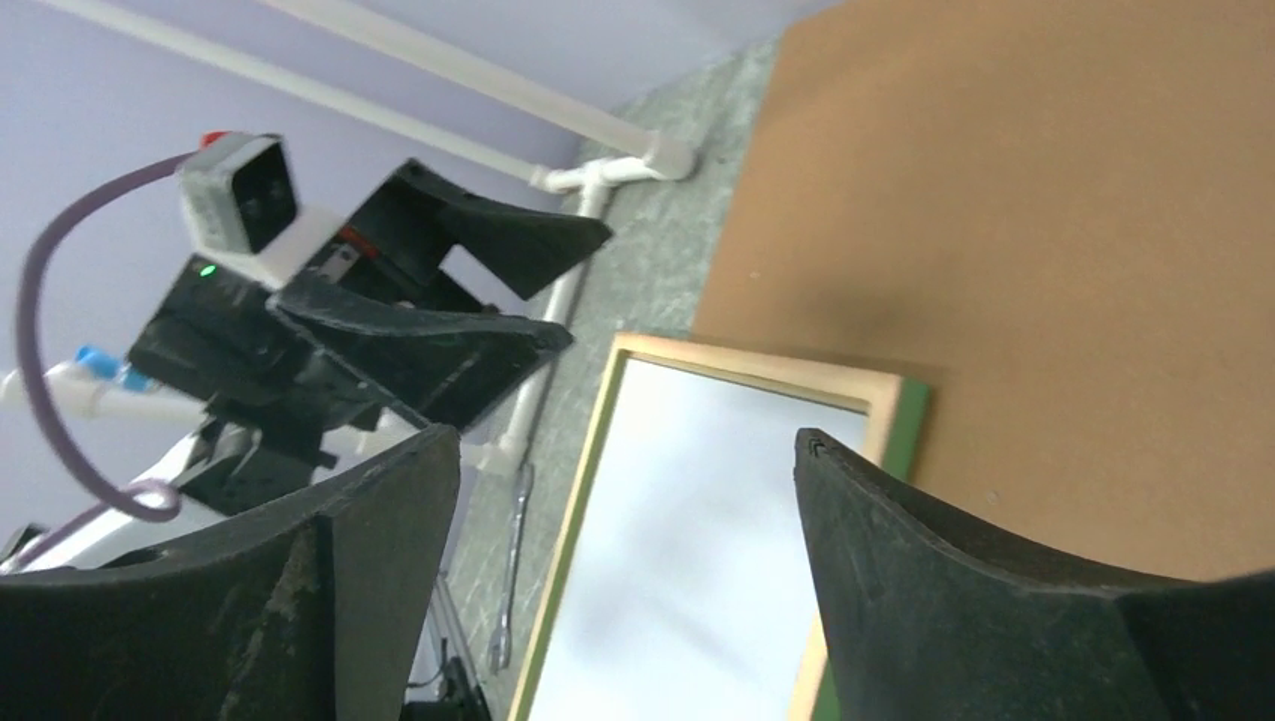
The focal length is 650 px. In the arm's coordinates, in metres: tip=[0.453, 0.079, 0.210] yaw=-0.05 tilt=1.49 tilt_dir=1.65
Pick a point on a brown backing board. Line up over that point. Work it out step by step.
Brown backing board: at (997, 239)
Where the gripper would land: (1083, 560)
Error right in the image ≈ 0.011 m (measured in the arm's xy plane; from this camera angle, the point appears left of the landing spot)
Error up in the image ≈ 0.146 m
Image right, in the arm's axes = (cos(yaw), sin(yaw)) = (cos(-0.05), sin(-0.05)) = (0.999, -0.050)
Image up, in the arm's axes = (-sin(yaw), cos(yaw)) = (0.050, 0.999)
Move = error right · image right + error up · image up = 0.011 · (0.999, -0.050) + 0.146 · (0.050, 0.999) = (0.018, 0.145) m
Goal = tip + move = (0.453, 0.079) + (0.018, 0.145) = (0.471, 0.224) m
Length of the move = √(0.018² + 0.145²) = 0.146 m
Lined up before moving (within 0.02 m)? 0.146 ≥ 0.02, so no
